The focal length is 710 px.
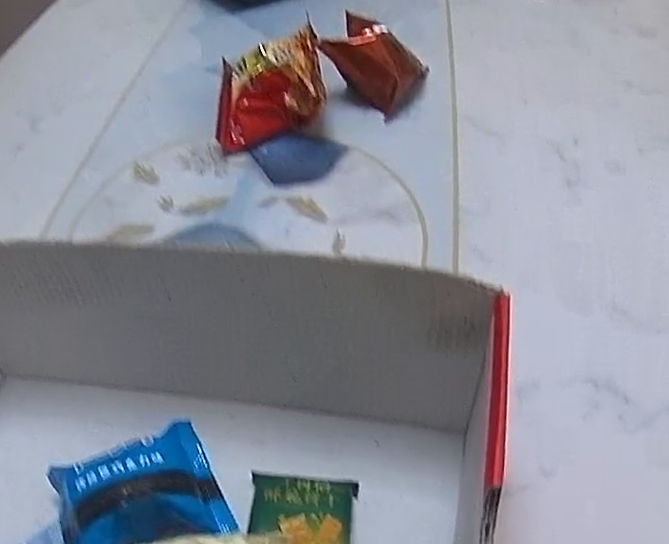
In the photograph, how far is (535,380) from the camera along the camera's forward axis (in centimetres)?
39.7

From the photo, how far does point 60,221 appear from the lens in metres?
0.500

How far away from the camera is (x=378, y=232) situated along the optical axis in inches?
18.99

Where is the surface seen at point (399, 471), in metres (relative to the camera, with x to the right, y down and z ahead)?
(0.035, 0.099, 0.352)

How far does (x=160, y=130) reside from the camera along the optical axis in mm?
578

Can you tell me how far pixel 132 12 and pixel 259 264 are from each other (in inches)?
22.39

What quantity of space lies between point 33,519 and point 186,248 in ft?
0.541

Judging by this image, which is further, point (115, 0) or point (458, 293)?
point (115, 0)

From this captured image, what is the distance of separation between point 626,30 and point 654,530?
593 millimetres

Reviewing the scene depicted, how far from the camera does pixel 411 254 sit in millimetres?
468

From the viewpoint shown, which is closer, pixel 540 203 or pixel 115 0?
pixel 540 203

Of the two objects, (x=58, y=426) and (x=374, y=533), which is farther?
(x=58, y=426)

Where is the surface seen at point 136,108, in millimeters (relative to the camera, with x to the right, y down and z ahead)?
(-167, -150, 606)

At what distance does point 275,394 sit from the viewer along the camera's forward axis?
0.370 m

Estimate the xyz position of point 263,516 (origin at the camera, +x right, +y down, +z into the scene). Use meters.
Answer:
(-0.031, 0.112, 0.312)

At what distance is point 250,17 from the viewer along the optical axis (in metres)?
0.728

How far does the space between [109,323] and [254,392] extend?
0.085m

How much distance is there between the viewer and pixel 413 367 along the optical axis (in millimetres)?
339

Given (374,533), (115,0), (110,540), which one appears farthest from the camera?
(115,0)

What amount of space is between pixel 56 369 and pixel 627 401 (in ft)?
1.095

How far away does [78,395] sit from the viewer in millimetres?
384

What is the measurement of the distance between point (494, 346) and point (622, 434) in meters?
0.146

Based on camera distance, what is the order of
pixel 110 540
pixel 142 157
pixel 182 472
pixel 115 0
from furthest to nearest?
pixel 115 0 → pixel 142 157 → pixel 182 472 → pixel 110 540
